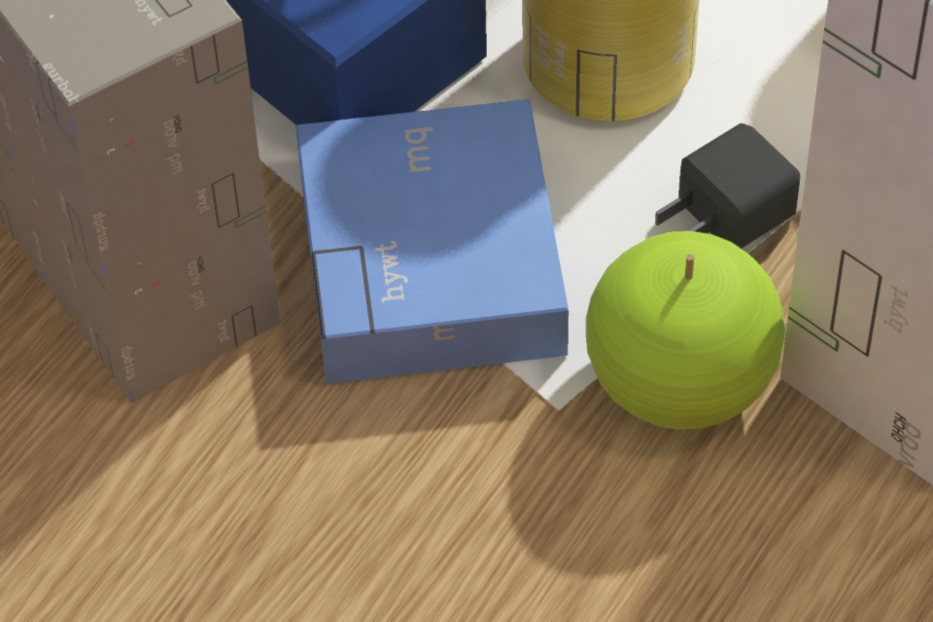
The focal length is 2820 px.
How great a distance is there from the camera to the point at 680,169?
0.949m

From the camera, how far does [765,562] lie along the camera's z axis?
2.904 ft

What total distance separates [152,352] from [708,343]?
0.593 ft

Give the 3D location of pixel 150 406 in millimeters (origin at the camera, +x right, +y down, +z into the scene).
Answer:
(-104, 31, 924)

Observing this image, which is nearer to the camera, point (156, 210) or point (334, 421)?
point (156, 210)

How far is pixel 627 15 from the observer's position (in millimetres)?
936

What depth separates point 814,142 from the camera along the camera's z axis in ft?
2.698

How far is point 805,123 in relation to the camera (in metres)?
0.986

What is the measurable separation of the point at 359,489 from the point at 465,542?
1.56 inches

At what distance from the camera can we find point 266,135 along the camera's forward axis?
987 millimetres

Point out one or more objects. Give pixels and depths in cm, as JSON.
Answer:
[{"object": "plug", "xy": [736, 187], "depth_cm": 94.0}]

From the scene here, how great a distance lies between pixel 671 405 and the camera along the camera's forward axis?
88.0 cm

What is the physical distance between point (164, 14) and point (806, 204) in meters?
0.199

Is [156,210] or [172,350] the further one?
[172,350]

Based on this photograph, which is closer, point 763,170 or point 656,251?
point 656,251

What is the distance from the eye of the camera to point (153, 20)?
32.14 inches

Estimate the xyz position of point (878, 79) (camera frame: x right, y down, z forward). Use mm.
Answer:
(114, -64, 781)

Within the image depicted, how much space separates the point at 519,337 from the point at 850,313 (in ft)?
0.370
